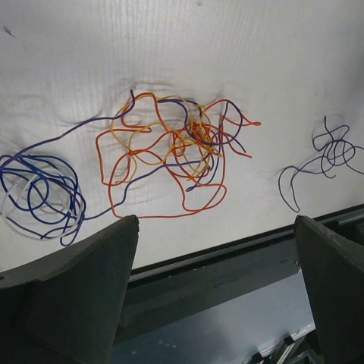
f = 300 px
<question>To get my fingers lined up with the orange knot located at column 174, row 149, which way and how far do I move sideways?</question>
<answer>1.7 inches left</answer>
